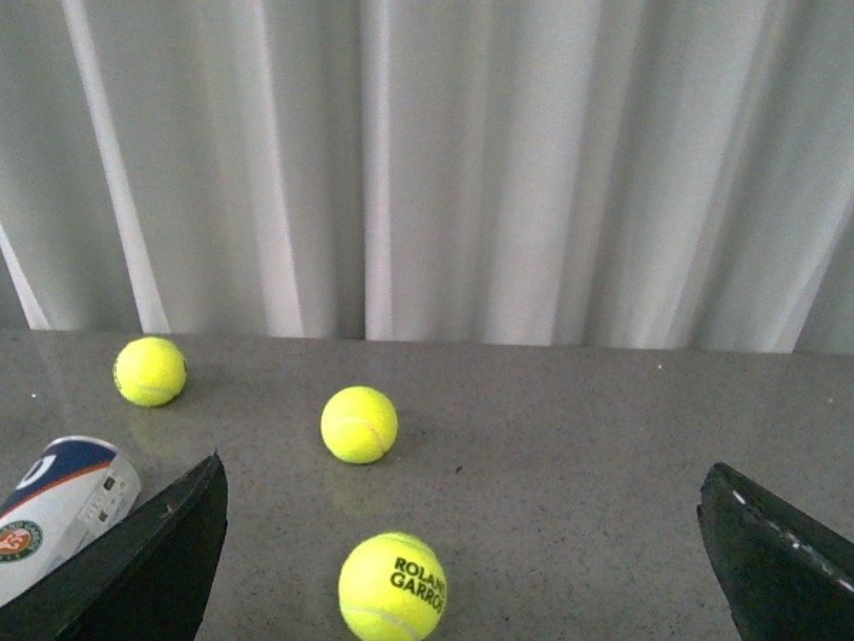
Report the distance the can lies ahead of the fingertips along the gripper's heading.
roughly 215mm

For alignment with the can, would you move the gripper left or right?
left

